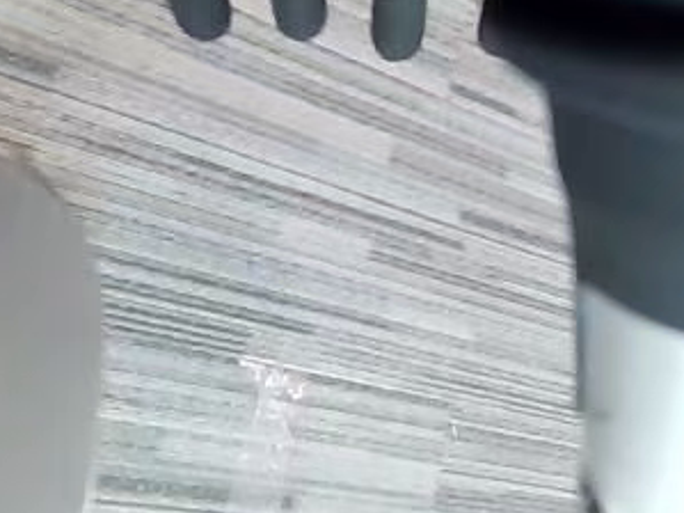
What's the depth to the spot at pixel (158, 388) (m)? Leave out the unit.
0.534
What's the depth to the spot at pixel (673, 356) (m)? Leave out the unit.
0.083
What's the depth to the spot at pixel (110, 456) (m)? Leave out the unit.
0.520
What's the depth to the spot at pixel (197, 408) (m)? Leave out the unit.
0.547
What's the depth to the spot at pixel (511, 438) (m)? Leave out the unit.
0.676
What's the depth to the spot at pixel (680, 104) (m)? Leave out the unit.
0.062
